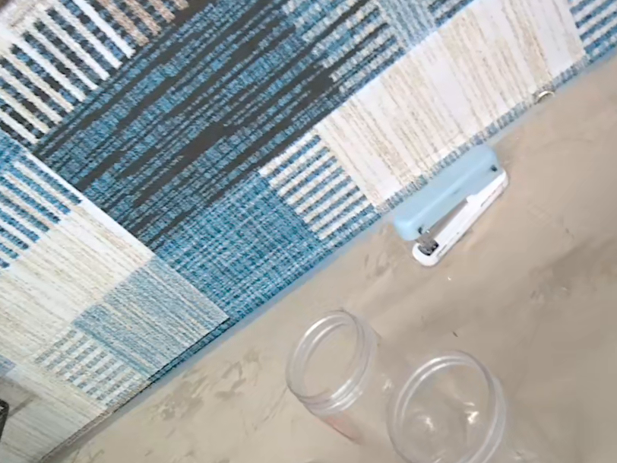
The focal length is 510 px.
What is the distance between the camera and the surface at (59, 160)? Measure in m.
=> Roughly 0.509 meters from the viewpoint.
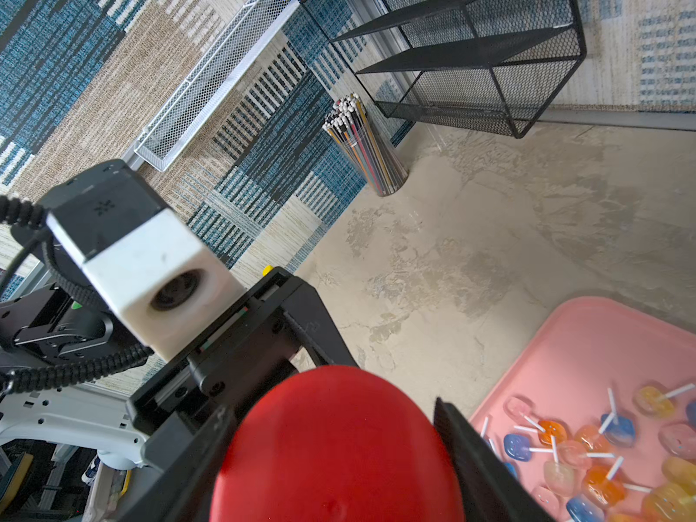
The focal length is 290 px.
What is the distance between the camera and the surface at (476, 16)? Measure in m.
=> Roughly 0.467 meters from the viewpoint.
